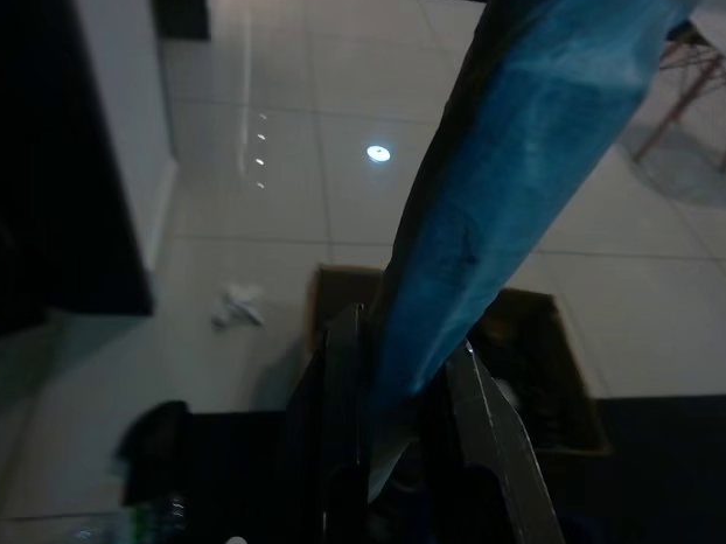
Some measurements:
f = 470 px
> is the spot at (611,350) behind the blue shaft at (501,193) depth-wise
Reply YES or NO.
YES
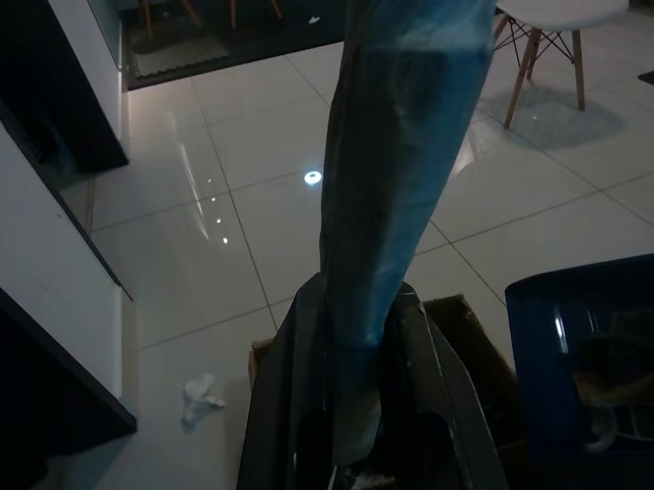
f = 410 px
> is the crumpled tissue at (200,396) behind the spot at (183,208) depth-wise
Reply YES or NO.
NO
